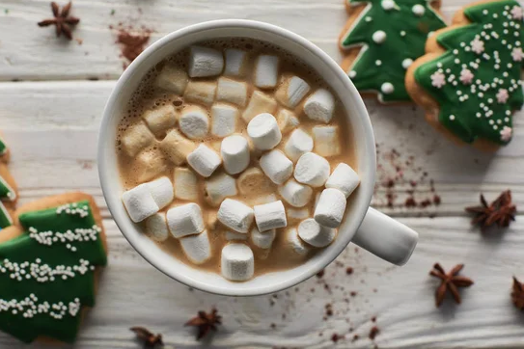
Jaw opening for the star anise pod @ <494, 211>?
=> 2.0 centimetres
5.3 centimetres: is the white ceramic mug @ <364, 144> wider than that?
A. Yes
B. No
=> A
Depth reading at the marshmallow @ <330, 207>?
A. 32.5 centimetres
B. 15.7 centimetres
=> A
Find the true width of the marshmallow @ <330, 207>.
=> 1.3 centimetres
